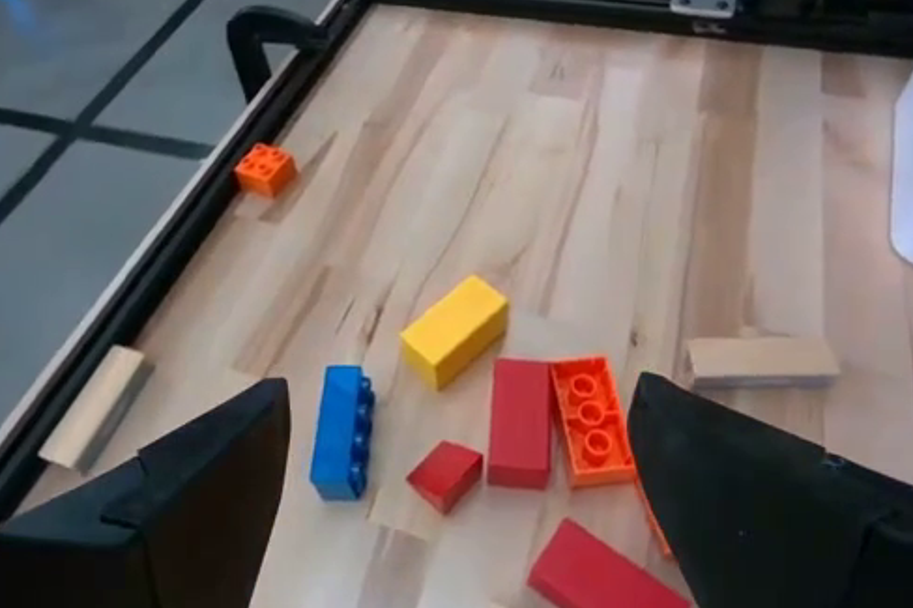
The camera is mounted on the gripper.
(1) To move toward the orange block located at <601, 459>, should the gripper go up or down in the image?
Solution: down
(2) In this view, is the orange block located at <601, 459> located to the right of the fingertips? Reply YES or NO.
Solution: YES
(3) Tell me if the gripper is on the right or left side of the plain red block located at <521, 393> as shown in the photo.
Solution: left
